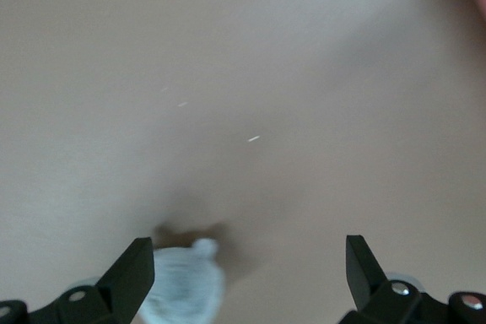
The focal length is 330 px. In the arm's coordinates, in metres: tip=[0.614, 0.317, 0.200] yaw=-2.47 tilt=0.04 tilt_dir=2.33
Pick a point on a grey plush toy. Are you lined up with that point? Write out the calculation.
Grey plush toy: pixel (187, 283)
Spot straight below the gripper: (259, 148)
Offset right in the image ≈ -0.079 m
Offset up in the image ≈ -0.139 m
Image right, in the arm's axes = (cos(yaw), sin(yaw)) = (cos(-2.47), sin(-2.47)) = (-0.783, -0.622)
Image up, in the arm's axes = (-sin(yaw), cos(yaw)) = (0.622, -0.783)
Move = offset right × image right + offset up × image up = -0.079 × (-0.783, -0.622) + (-0.139) × (0.622, -0.783) = (-0.025, 0.158) m
New position = tip + move = (0.614, 0.317) + (-0.025, 0.158) = (0.589, 0.475) m
Distance to move = √((-0.025)² + 0.158²) = 0.160 m
Lined up (within 0.02 m)? 0.160 ≥ 0.02, so no
